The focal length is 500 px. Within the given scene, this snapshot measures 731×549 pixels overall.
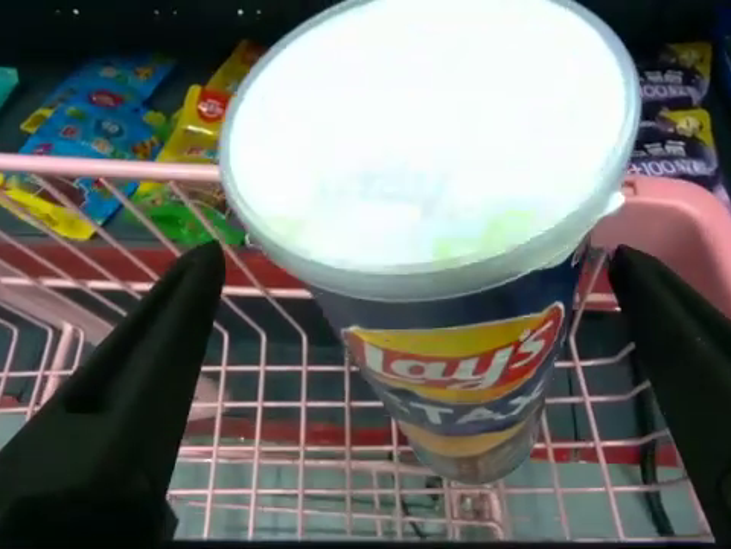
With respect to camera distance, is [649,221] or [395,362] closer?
[395,362]

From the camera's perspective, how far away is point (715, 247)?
15.5 centimetres

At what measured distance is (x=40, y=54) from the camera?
0.593 m

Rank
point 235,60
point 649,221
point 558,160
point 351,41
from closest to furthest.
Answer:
point 558,160 < point 351,41 < point 649,221 < point 235,60

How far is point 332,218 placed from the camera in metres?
0.080

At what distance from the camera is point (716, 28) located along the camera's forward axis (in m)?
0.478

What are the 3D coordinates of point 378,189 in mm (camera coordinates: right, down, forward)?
(2, -14, 80)

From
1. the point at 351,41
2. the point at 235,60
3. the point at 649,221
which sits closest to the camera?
the point at 351,41

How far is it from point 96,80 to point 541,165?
605mm

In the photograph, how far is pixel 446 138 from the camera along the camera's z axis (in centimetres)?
8.2

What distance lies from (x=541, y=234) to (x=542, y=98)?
0.025m

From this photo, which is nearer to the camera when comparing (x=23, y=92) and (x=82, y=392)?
(x=82, y=392)

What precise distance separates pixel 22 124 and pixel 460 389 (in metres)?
0.617

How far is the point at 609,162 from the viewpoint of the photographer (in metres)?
0.072

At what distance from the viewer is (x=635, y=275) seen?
4.28 inches

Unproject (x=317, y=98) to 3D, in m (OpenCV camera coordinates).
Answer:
(-0.009, -0.032, 0.091)

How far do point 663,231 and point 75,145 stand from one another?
518 mm

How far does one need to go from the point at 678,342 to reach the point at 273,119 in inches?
3.48

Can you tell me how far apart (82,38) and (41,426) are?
639mm

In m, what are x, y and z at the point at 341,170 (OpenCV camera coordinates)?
(-0.004, -0.017, 0.083)

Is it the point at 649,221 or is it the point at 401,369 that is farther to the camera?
the point at 649,221

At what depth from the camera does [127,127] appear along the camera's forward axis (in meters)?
0.513

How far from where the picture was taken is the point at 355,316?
0.296 feet
